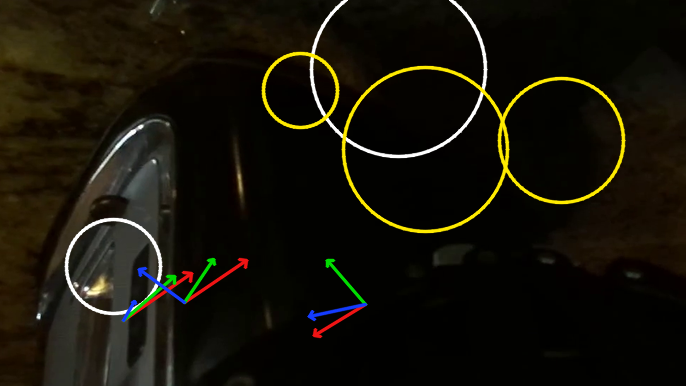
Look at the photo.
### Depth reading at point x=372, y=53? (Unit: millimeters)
Roughly 244 mm from the viewpoint.

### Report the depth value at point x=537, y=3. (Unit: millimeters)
Approximately 242 mm.

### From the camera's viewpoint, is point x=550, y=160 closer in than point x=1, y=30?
no

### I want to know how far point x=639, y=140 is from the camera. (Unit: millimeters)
Roughly 322 mm from the viewpoint.

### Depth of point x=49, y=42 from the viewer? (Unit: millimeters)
Somewhere near 214 mm.

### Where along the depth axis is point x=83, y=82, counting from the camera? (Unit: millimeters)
Close to 227 mm.

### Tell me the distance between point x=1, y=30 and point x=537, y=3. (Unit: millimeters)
228 mm

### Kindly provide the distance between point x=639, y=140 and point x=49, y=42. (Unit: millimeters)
Around 327 mm.

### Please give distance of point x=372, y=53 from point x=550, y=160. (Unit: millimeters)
146 mm or so.

